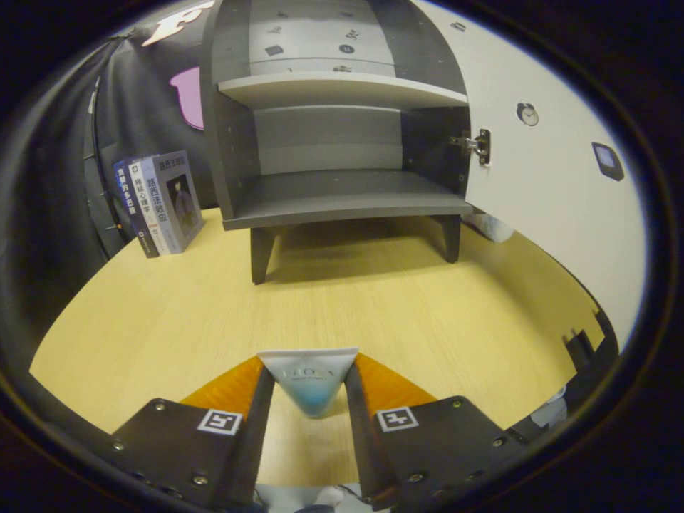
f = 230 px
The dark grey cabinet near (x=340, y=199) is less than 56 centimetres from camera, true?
yep
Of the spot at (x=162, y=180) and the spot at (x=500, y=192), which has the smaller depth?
the spot at (x=500, y=192)
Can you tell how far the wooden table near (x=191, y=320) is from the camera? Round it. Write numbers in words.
twenty-seven centimetres
